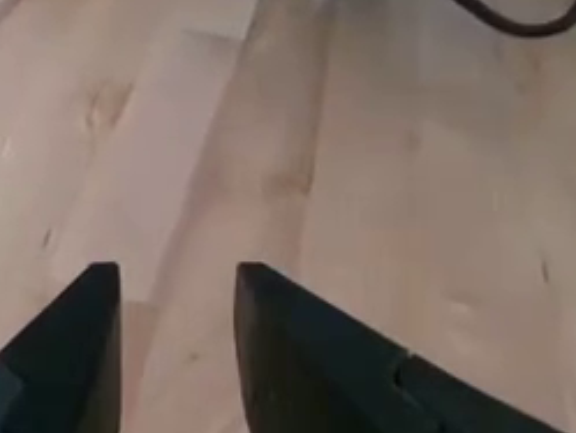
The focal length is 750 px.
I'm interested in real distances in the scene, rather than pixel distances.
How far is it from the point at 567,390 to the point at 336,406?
0.232 metres

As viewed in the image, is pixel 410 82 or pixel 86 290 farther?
pixel 410 82

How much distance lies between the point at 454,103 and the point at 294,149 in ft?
0.313

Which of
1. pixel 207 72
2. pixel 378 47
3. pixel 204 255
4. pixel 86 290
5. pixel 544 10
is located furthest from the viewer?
pixel 544 10

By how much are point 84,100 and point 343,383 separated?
301 millimetres

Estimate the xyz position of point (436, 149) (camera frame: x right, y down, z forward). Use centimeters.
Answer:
(6.5, -3.2, 36.9)

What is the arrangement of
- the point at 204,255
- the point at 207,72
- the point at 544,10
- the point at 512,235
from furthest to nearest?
the point at 544,10 > the point at 207,72 > the point at 512,235 > the point at 204,255

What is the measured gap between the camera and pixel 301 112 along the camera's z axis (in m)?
0.370

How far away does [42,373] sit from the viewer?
6.8cm

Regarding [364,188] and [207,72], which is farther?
[207,72]

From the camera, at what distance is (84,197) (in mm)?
303

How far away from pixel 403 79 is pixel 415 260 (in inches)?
4.96

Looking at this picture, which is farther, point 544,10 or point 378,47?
point 544,10

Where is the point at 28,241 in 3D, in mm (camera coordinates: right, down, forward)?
(-100, 10, 280)

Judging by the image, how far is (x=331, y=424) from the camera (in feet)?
0.247

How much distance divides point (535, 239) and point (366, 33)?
0.157 m

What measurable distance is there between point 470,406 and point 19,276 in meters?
0.226

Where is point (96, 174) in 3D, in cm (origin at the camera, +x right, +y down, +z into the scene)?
(-8.2, -1.8, 31.3)

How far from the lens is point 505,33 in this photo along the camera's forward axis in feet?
1.499

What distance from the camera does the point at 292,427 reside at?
8.5cm

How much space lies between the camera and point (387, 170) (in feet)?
1.153

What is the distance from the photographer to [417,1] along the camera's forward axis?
18.47 inches

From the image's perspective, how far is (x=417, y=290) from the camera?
0.304m
